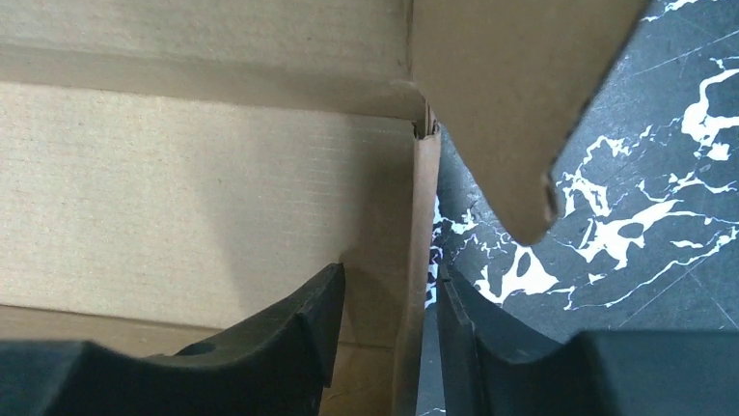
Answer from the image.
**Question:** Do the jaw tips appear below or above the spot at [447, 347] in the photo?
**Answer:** Above

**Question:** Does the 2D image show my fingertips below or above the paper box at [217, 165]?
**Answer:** Below

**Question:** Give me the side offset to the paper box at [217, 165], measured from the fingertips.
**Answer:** Left 63 mm

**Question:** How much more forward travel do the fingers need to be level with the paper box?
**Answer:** About 33 mm

